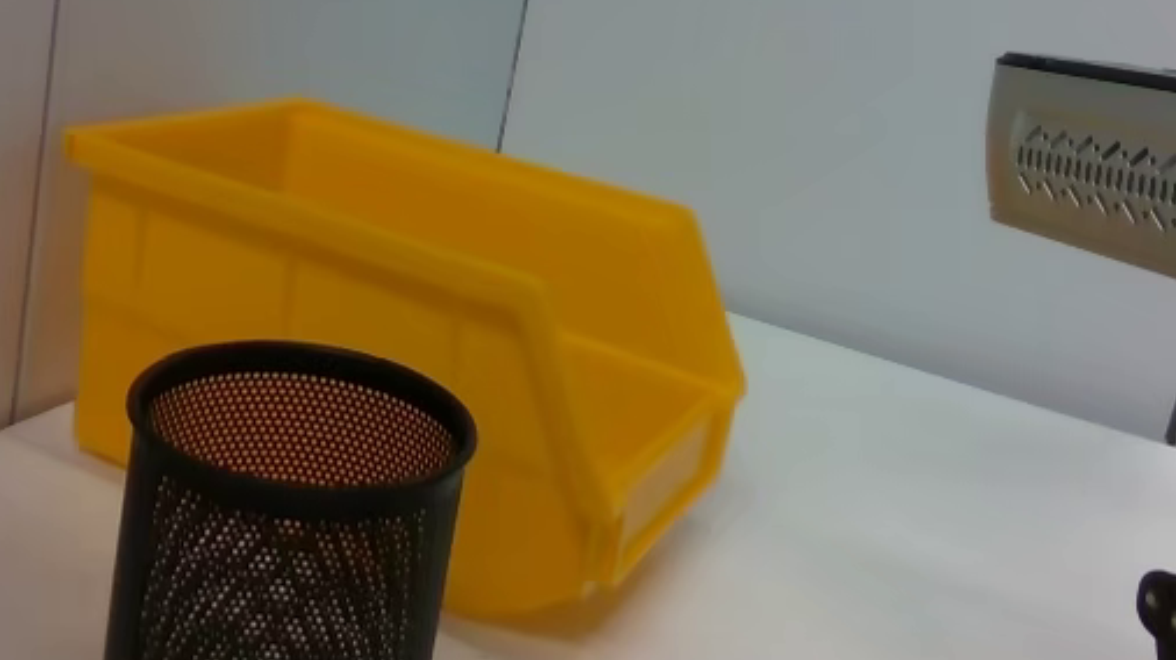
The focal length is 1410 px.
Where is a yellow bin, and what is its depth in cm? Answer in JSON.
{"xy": [433, 275], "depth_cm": 42.0}
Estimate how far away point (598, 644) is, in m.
0.45
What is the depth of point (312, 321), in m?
0.45
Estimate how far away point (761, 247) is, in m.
0.82
